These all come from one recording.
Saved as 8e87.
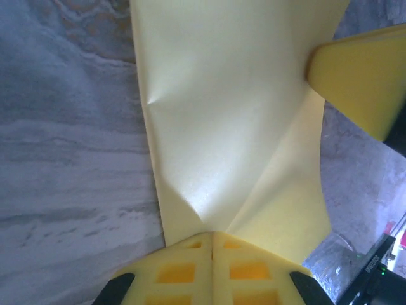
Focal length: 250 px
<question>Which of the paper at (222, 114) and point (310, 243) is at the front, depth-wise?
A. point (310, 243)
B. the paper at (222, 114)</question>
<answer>B</answer>
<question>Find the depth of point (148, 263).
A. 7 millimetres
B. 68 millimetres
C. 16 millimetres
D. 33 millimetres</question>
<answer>B</answer>
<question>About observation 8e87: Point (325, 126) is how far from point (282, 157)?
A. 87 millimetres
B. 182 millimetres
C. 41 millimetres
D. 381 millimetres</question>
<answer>C</answer>
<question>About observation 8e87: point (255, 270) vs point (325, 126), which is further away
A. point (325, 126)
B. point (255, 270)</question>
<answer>A</answer>
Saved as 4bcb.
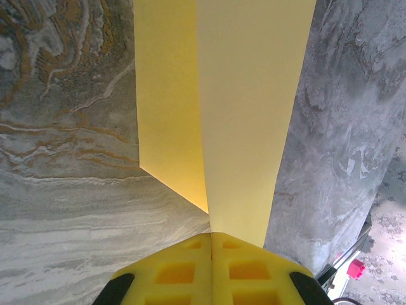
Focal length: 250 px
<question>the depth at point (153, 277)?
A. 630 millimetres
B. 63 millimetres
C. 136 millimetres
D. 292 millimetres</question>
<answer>B</answer>
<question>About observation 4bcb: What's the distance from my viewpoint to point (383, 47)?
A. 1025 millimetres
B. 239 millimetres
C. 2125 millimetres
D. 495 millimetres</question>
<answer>B</answer>
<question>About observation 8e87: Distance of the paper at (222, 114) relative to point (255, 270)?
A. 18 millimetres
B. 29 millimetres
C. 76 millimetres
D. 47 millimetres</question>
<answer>D</answer>
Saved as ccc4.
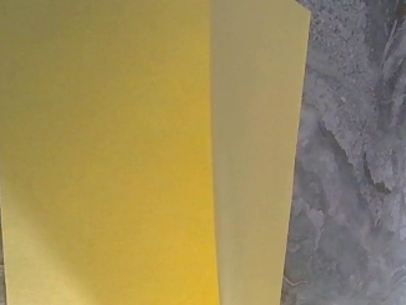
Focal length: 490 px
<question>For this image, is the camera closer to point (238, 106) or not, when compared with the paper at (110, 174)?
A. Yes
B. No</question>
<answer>B</answer>
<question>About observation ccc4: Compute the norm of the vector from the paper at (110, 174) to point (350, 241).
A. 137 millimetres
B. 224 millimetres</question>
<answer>A</answer>
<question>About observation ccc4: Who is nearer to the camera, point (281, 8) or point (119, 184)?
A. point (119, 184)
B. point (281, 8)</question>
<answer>A</answer>
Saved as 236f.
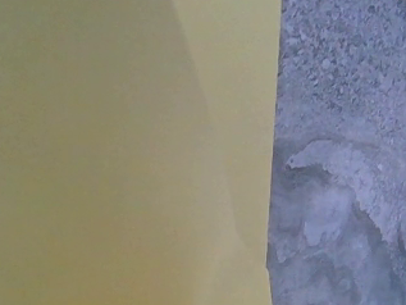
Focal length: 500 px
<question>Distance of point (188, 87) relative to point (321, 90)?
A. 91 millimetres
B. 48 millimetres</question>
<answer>B</answer>
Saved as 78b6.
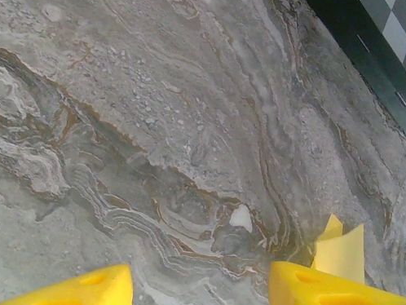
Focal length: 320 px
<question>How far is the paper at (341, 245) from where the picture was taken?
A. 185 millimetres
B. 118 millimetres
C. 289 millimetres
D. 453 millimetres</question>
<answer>C</answer>
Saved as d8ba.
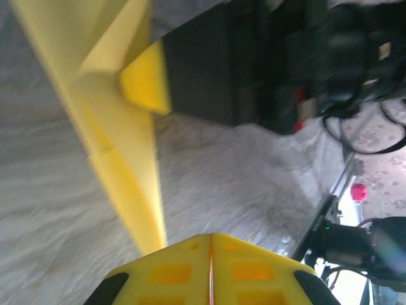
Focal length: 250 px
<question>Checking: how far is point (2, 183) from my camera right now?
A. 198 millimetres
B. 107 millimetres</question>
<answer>B</answer>
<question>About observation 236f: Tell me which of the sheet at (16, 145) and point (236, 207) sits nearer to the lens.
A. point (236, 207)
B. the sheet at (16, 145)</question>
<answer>B</answer>
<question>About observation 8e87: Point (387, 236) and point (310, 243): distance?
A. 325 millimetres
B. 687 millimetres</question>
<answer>A</answer>
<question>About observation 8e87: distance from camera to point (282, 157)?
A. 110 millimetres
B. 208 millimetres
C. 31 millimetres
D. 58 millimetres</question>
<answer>A</answer>
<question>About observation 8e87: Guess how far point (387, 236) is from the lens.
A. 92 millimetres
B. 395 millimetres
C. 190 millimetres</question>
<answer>B</answer>
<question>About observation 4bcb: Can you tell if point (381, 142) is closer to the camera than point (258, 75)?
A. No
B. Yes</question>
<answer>A</answer>
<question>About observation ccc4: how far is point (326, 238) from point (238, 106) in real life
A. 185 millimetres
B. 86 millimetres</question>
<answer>B</answer>
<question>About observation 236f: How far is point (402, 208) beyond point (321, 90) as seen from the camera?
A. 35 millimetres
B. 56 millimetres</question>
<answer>B</answer>
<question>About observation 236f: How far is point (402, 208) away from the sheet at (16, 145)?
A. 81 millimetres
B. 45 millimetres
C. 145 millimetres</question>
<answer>C</answer>
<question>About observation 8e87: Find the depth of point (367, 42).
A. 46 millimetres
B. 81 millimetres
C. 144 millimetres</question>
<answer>B</answer>
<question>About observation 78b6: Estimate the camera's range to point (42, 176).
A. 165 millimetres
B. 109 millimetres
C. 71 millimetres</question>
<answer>A</answer>
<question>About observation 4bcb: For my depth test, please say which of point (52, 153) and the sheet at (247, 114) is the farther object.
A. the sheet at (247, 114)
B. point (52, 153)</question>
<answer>A</answer>
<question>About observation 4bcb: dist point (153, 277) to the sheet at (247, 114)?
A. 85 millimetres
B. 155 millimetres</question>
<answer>A</answer>
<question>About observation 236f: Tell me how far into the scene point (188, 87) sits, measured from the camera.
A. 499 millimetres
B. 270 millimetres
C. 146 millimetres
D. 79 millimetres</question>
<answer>D</answer>
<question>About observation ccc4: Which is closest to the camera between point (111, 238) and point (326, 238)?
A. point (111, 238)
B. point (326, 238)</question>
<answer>A</answer>
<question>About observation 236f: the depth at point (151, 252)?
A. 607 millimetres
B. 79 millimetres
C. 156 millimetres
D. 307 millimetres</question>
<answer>B</answer>
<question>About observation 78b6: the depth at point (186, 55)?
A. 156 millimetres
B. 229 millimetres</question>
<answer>B</answer>
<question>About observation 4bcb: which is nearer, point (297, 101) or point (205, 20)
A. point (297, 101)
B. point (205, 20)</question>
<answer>B</answer>
